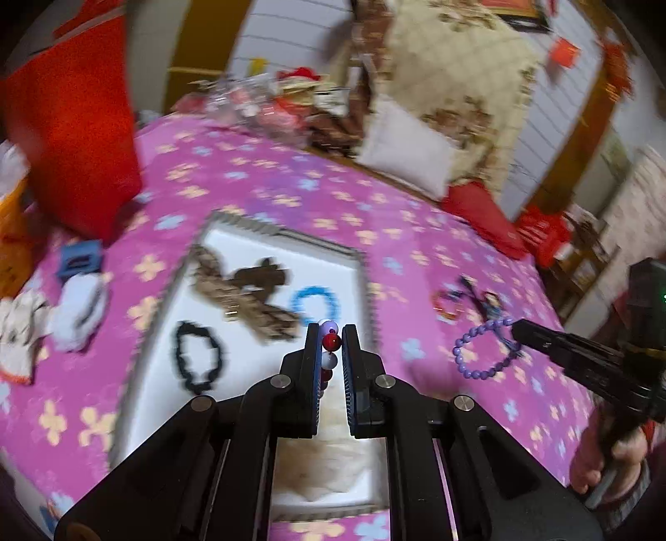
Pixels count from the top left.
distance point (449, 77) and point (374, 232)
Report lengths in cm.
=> 89.3
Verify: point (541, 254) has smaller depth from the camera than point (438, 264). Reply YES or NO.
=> NO
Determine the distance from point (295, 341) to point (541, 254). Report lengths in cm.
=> 143.1
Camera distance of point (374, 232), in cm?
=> 50.4
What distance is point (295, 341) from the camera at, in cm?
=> 27.1
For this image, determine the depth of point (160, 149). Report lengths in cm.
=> 42.4
